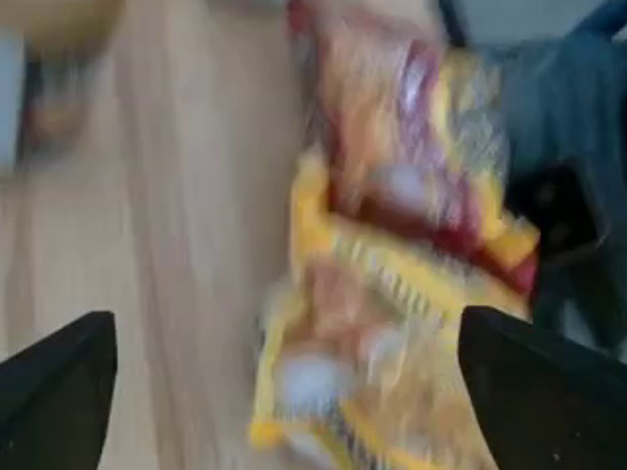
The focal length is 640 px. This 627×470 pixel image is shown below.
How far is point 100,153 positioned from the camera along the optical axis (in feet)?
0.793

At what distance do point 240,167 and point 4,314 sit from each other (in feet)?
0.370

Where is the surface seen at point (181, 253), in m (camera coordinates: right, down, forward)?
(-0.052, 0.007, 0.244)

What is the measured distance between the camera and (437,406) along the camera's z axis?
20.9 cm

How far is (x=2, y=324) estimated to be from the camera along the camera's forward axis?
20.4 cm

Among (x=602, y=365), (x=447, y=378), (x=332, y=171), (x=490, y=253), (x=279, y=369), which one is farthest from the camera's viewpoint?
(x=490, y=253)

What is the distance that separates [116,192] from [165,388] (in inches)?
3.03

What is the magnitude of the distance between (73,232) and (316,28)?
0.135m

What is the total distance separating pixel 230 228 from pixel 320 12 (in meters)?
0.105

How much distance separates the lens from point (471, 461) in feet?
0.733

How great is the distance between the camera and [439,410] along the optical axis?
0.210m

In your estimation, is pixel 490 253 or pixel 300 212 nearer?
pixel 300 212

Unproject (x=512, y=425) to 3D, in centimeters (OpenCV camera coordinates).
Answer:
(2.8, 2.7, 9.7)

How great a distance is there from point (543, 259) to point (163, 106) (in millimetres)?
184

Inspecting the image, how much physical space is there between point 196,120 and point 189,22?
51 millimetres

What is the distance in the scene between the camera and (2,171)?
214mm

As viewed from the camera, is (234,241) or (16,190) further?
(234,241)

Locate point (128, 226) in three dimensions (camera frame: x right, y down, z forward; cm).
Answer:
(-7.2, -0.3, 23.7)

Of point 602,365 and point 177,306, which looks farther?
point 177,306

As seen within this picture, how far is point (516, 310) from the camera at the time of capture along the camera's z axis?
26.0 centimetres

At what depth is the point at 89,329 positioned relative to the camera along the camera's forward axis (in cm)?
9.3

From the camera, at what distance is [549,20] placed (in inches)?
74.28

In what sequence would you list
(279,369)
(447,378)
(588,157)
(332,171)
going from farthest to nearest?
(588,157)
(332,171)
(447,378)
(279,369)
